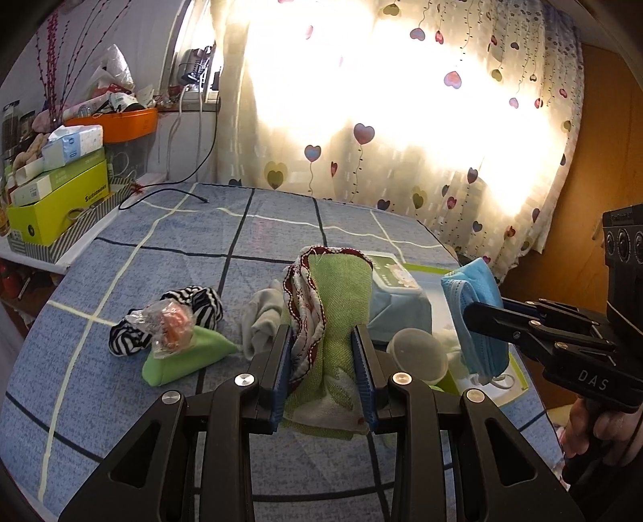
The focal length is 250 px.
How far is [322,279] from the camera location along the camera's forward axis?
0.454 feet

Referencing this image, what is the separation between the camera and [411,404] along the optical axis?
6.4 centimetres

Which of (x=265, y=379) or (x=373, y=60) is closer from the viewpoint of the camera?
(x=265, y=379)

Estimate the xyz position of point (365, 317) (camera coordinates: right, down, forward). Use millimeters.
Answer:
(24, 26, 129)

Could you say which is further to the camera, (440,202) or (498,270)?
(498,270)

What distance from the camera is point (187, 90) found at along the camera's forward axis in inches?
19.93

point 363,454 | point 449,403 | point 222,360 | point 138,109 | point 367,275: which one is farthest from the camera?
point 138,109

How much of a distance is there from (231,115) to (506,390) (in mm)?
769

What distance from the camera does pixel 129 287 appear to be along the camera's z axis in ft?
0.854

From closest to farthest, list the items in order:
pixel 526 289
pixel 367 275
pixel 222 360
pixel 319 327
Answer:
pixel 319 327
pixel 367 275
pixel 222 360
pixel 526 289

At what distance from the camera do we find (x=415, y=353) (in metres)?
0.226

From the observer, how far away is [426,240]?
60.2 centimetres

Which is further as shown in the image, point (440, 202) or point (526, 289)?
point (526, 289)

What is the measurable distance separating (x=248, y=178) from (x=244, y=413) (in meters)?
0.649

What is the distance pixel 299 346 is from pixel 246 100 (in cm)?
62.9

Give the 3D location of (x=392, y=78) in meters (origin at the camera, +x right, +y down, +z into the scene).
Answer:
(0.205, -0.540, 0.521)

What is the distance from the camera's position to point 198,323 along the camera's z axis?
0.760 ft

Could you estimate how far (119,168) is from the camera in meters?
0.463

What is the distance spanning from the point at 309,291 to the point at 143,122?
677mm

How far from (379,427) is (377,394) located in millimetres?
12

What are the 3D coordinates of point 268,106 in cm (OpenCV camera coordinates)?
(-13.2, -42.0, 52.5)

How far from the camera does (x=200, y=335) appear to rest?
0.711 ft

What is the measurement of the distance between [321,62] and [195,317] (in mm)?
647
